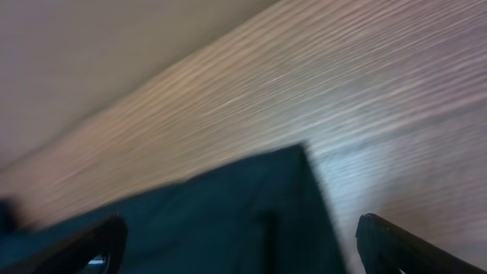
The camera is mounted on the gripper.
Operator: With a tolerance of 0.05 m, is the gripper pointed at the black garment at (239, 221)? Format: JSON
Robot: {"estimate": false}
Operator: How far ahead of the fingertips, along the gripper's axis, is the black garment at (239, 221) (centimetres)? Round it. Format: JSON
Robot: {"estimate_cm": 11}
